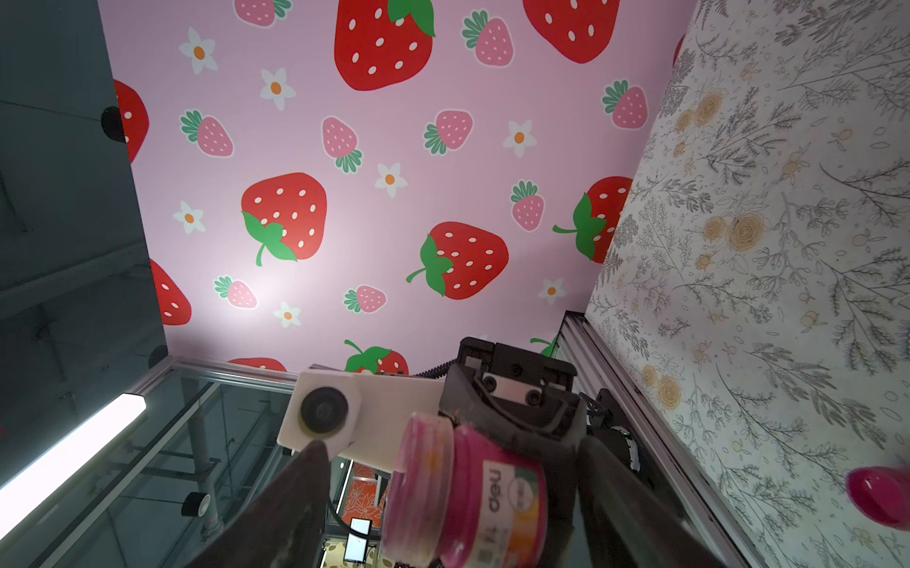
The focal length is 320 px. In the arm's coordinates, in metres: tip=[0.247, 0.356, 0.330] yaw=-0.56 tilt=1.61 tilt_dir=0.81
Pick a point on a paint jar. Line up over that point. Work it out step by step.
Paint jar: at (466, 505)
Going straight down, the gripper lands: right of the picture
Error right in the picture ≈ 0.008 m (as if seen from straight overhead; perspective puts the point's pixel left of the landing spot)
Error up in the picture ≈ -0.020 m
Picture right, in the arm's axes = (cos(yaw), sin(yaw)) = (cos(-0.56), sin(-0.56)) = (0.847, -0.531)
Picture up, in the arm's axes = (-sin(yaw), cos(yaw)) = (0.531, 0.847)
Move = error right × picture right + error up × picture up = 0.008 × (0.847, -0.531) + (-0.020) × (0.531, 0.847) = (-0.004, -0.021) m
New position = tip + move = (0.247, 0.356) + (-0.004, -0.021) = (0.243, 0.335) m
Distance to move = √((-0.004)² + (-0.021)²) = 0.021 m
Lined up before the move (within 0.02 m)? 0.021 ≥ 0.02, so no
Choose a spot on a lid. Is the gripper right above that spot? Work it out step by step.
Lid: at (422, 478)
Going straight down, the gripper lands: right of the picture
Error right in the picture ≈ 0.009 m (as if seen from straight overhead; perspective puts the point's pixel left of the landing spot)
Error up in the picture ≈ -0.017 m
Picture right, in the arm's axes = (cos(yaw), sin(yaw)) = (cos(-0.56), sin(-0.56)) = (0.847, -0.531)
Picture up, in the arm's axes = (-sin(yaw), cos(yaw)) = (0.531, 0.847)
Move = error right × picture right + error up × picture up = 0.009 × (0.847, -0.531) + (-0.017) × (0.531, 0.847) = (-0.001, -0.019) m
New position = tip + move = (0.247, 0.356) + (-0.001, -0.019) = (0.246, 0.337) m
Distance to move = √((-0.001)² + (-0.019)²) = 0.019 m
Lined up (within 0.02 m)? 0.019 < 0.02, so yes
